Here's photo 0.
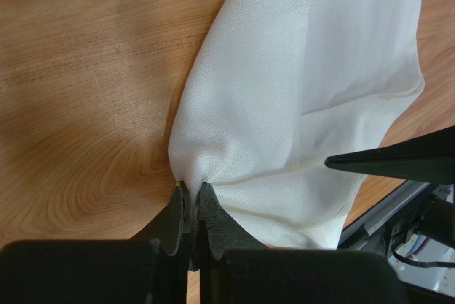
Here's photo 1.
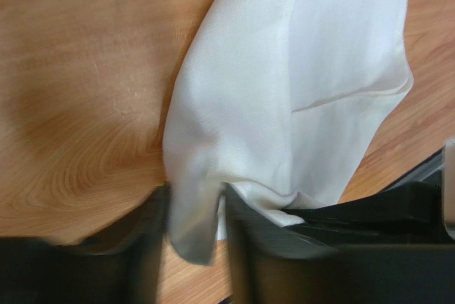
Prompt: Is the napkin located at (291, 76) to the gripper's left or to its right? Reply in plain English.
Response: Right, no doubt.

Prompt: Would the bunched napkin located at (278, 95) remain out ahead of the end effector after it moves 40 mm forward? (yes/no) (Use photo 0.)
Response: yes

